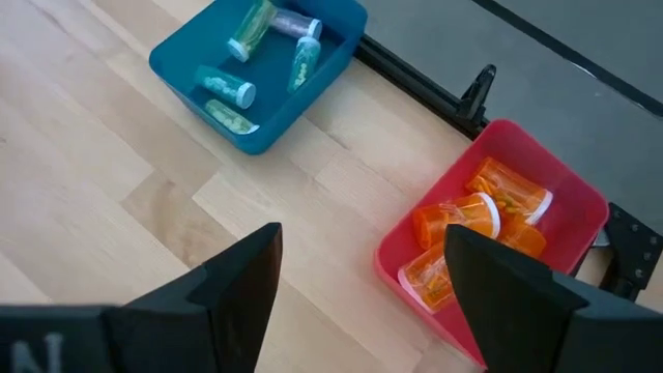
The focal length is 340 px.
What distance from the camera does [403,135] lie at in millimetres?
371

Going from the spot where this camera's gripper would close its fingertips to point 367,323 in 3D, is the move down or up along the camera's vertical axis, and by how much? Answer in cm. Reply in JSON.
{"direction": "down", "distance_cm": 10.7}

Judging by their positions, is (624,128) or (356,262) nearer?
(356,262)

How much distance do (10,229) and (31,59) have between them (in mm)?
192

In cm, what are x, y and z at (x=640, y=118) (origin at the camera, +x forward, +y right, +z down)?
(113.3, 106.1, -23.1)

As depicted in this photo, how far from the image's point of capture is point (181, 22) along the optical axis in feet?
1.303

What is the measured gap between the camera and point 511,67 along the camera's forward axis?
44.95 inches

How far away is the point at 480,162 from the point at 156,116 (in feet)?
1.111

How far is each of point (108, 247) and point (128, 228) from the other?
2.4 cm

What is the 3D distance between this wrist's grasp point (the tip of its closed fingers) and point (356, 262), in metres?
0.221

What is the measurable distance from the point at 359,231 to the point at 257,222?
0.332ft

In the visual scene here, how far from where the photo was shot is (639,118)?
3.715ft

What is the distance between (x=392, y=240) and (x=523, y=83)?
1.075 meters

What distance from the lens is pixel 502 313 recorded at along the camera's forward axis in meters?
0.075

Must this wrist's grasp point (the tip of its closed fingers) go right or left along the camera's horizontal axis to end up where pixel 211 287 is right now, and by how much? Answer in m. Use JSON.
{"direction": "left", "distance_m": 0.035}

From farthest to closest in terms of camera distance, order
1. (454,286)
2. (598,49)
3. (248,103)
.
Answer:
(598,49) > (248,103) > (454,286)

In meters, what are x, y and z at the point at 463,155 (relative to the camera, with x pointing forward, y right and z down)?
(0.300, 0.120, -0.027)

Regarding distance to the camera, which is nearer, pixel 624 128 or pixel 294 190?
pixel 294 190

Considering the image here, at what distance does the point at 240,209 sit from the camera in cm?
33.0

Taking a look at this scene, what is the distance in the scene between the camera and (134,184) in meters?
0.330

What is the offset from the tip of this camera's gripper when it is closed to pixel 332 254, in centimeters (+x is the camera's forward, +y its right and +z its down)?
(21.4, -0.9, 4.7)

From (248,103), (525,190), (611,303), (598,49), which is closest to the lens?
(611,303)

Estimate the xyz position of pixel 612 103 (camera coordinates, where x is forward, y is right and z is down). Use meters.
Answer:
(1.139, 0.971, -0.286)

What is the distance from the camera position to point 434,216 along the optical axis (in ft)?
0.998

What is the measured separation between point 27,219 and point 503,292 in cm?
40.3

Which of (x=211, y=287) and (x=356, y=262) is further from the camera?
(x=356, y=262)

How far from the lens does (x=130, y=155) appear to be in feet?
1.114
